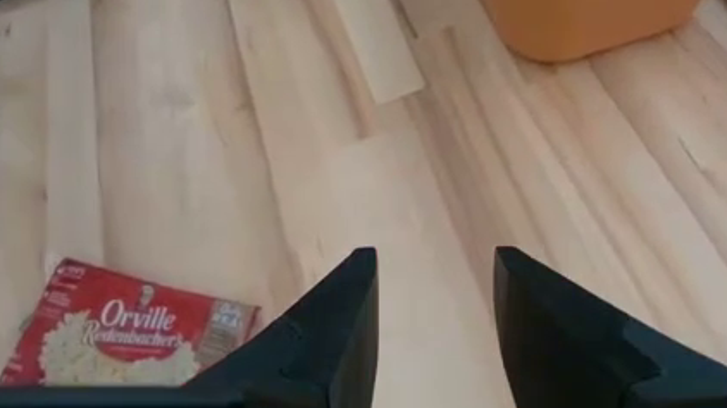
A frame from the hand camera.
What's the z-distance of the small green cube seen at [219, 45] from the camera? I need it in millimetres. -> There isn't a small green cube in this view.
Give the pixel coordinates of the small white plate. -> No small white plate in view, so I can't say.
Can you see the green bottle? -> no
